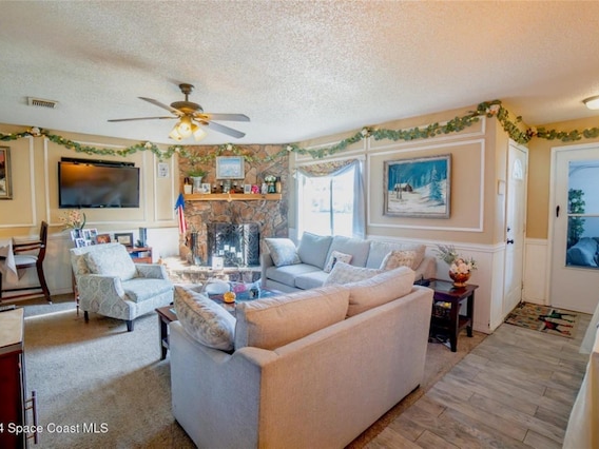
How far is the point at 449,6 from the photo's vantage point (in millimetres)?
1737

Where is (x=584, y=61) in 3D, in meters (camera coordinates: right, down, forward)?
(2.17, -1.24, 2.37)

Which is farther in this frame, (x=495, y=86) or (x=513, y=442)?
(x=495, y=86)

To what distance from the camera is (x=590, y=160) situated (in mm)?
3905

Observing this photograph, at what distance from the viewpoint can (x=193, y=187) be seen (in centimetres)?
580

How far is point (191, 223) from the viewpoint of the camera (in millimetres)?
5842

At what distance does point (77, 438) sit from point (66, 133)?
14.8 feet

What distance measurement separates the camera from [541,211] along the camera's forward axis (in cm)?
430

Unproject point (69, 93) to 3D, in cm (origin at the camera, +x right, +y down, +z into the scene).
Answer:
(-229, -131, 316)

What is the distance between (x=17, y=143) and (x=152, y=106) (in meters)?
2.47

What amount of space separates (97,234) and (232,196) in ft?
7.15

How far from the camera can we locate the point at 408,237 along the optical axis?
4.09 metres

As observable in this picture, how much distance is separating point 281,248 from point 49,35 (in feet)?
10.7

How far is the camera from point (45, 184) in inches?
185

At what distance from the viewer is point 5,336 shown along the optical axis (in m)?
1.24

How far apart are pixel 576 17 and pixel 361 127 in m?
2.75

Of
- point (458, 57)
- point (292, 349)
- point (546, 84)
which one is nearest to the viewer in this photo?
point (292, 349)

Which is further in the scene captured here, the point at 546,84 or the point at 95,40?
the point at 546,84

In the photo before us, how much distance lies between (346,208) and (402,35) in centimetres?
313

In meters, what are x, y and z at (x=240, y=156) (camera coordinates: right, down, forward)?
(-1.06, -1.23, 5.71)

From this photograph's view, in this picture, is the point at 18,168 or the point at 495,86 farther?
the point at 18,168

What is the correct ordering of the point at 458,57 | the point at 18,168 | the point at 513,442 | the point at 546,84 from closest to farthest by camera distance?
the point at 513,442 < the point at 458,57 < the point at 546,84 < the point at 18,168

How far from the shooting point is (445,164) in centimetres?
365
